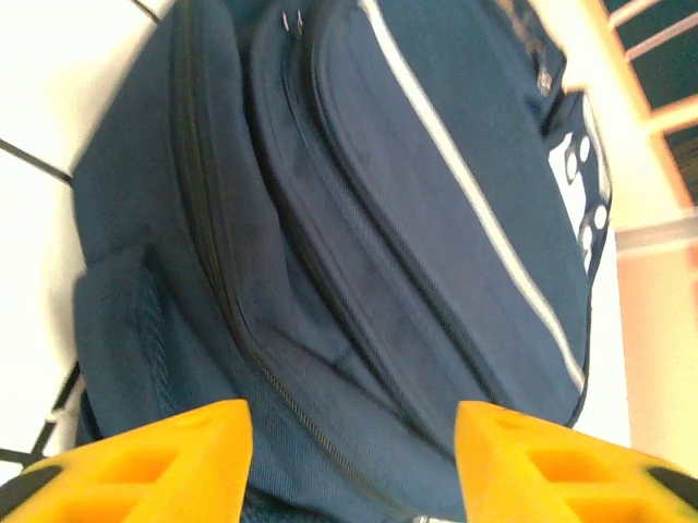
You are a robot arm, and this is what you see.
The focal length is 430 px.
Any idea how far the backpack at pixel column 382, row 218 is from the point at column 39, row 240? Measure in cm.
13.1 centimetres

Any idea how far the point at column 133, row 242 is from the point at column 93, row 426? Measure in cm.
6.7 centimetres

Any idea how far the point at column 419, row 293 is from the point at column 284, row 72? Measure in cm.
9.7 centimetres

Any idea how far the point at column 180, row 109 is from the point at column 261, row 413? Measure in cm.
10.9 centimetres

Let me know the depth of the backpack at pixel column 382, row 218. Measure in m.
0.161 metres

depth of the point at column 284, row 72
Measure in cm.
15.5 centimetres

